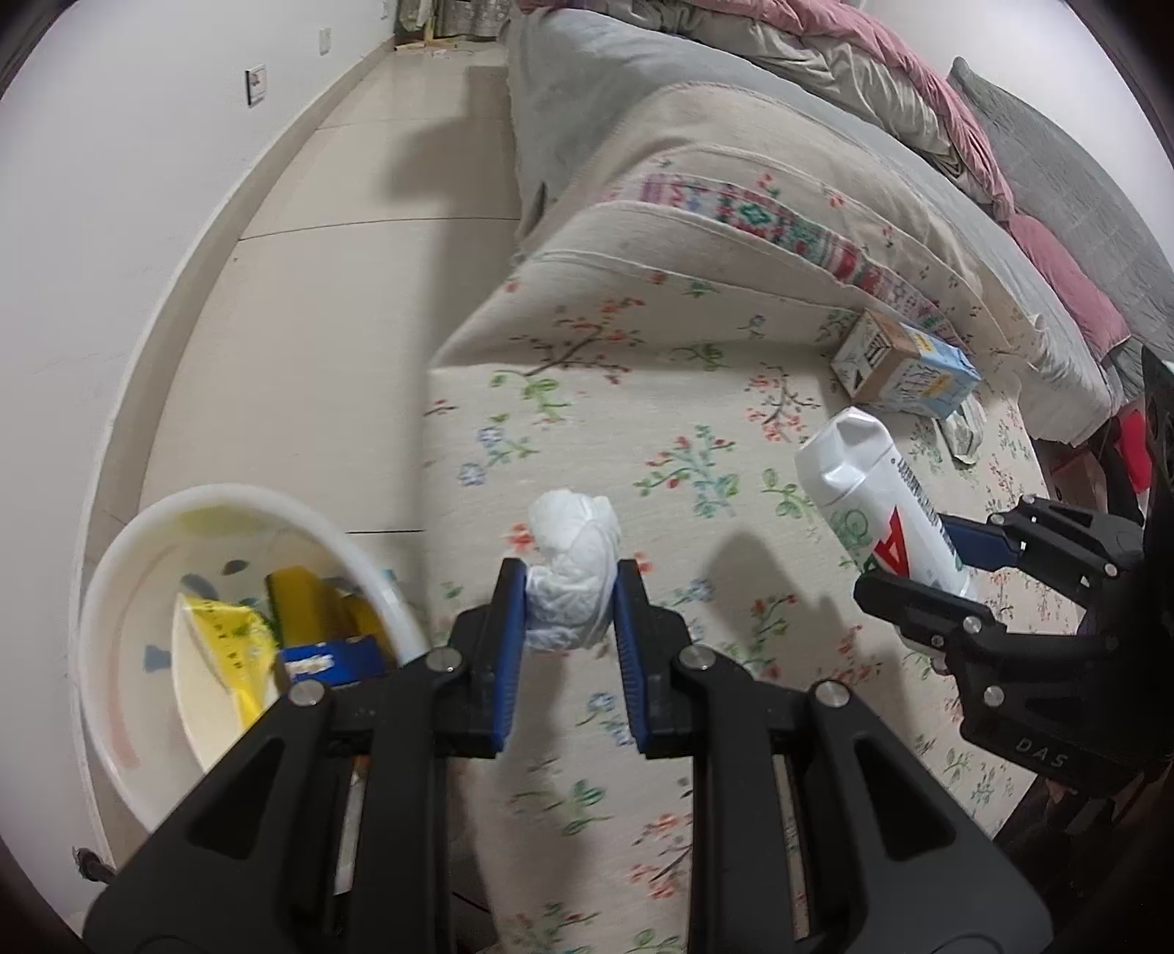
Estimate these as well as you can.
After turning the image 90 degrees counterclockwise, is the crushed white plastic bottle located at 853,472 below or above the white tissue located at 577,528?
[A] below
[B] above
B
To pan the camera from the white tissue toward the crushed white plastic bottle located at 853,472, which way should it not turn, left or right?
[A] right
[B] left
B
